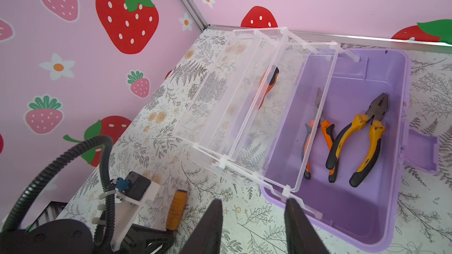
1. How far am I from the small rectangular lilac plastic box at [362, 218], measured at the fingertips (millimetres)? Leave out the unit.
243
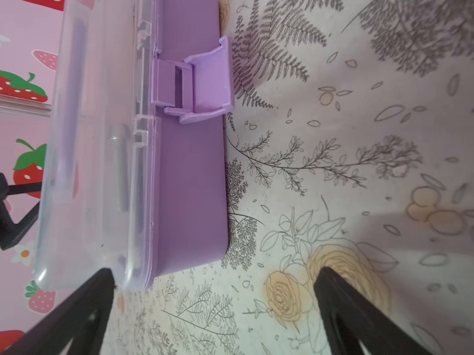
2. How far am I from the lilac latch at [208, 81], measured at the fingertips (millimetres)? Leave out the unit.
122
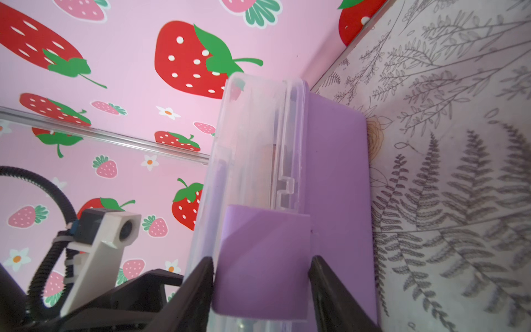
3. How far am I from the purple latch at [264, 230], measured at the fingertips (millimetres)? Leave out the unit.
18
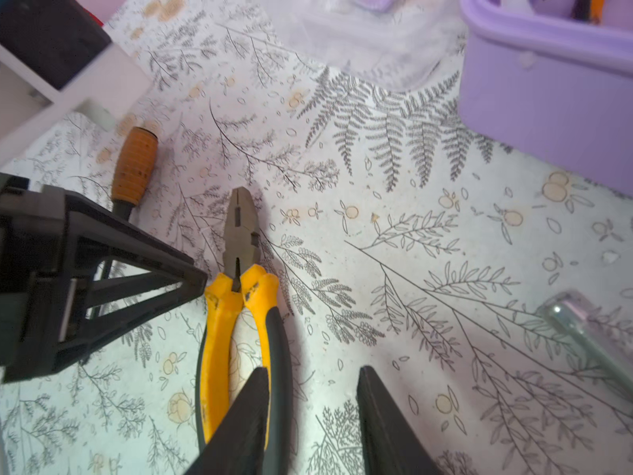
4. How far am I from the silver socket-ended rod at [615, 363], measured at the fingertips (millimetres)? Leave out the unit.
131
